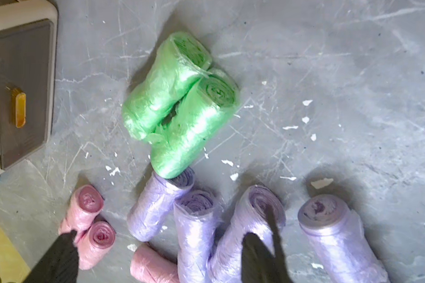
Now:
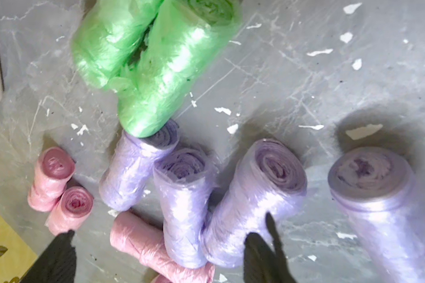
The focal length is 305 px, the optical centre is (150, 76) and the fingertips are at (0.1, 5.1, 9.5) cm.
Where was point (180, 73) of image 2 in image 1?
[199, 134]
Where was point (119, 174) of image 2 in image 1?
[146, 208]
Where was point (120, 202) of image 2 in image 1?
[144, 232]
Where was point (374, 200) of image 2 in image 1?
[323, 228]
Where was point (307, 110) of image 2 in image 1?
[284, 165]
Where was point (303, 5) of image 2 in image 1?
[279, 97]
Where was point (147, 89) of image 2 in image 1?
[175, 143]
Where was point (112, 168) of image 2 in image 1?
[140, 203]
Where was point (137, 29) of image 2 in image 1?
[171, 102]
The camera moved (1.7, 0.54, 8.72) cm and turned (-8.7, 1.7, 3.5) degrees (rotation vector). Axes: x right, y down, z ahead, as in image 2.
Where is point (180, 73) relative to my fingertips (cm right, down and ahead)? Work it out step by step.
In image 1: (199, 134)
Lens distortion: small, but non-square pixels can throw off triangulation
Depth ≈ 15.7 cm
Right of the camera = (x - centre x) × depth / focal length = (180 - 150) × 15.7 / 305 = 1.5 cm
Down from the camera = (y - centre y) × depth / focal length = (73 - 76) × 15.7 / 305 = -0.2 cm
Offset = (right, down, depth) - fingertips = (1.5, -0.2, 15.7) - (0.1, 5.1, 9.5) = (1.4, -5.3, 6.2) cm
Is that point where the fingertips would close? no
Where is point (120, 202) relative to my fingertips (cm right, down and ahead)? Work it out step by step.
In image 1: (144, 232)
Lens distortion: small, but non-square pixels can throw off triangulation
Depth ≈ 26.4 cm
Right of the camera ≈ -2.6 cm
Down from the camera ≈ 10.3 cm
Offset = (right, down, depth) - fingertips = (-2.6, 10.3, 26.4) - (0.1, 5.1, 9.5) = (-2.7, 5.2, 16.9) cm
Is that point where the fingertips would close? no
